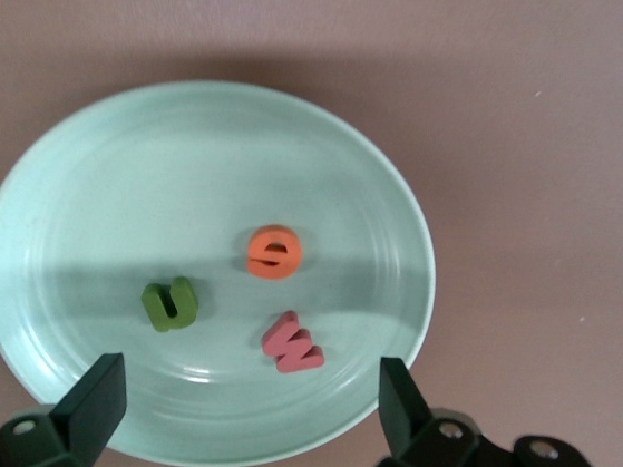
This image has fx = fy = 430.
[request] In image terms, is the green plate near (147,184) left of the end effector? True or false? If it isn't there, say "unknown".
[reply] True.
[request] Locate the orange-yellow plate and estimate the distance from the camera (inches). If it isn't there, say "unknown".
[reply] unknown
